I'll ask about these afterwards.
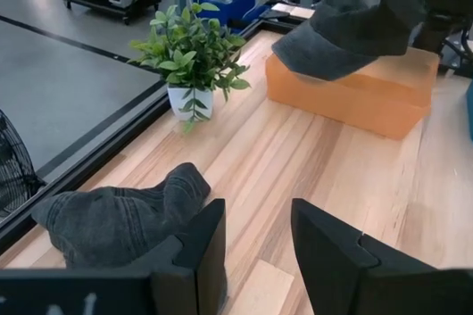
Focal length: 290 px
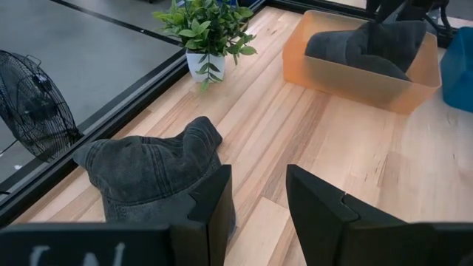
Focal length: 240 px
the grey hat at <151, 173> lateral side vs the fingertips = Left
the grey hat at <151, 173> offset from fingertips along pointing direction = 5.6 in
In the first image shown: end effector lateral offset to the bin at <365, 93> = 7.0 in to the right
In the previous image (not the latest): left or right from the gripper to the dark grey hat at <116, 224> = Left
